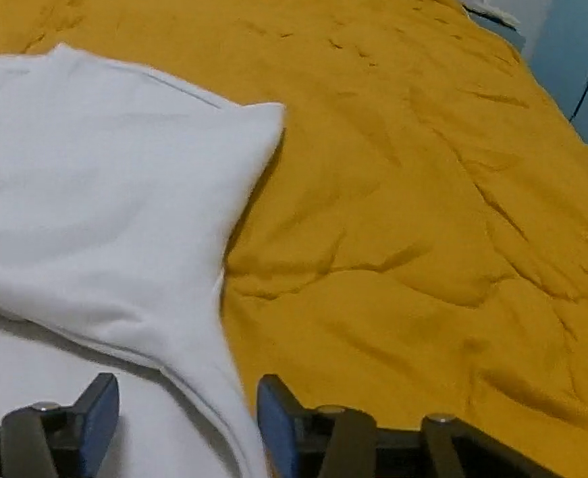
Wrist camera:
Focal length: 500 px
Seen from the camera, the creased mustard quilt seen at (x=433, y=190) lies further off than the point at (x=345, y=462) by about 9.5 inches.
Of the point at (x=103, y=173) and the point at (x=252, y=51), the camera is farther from the point at (x=252, y=51).
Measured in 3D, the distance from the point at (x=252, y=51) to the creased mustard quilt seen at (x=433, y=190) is 8.6 inches.
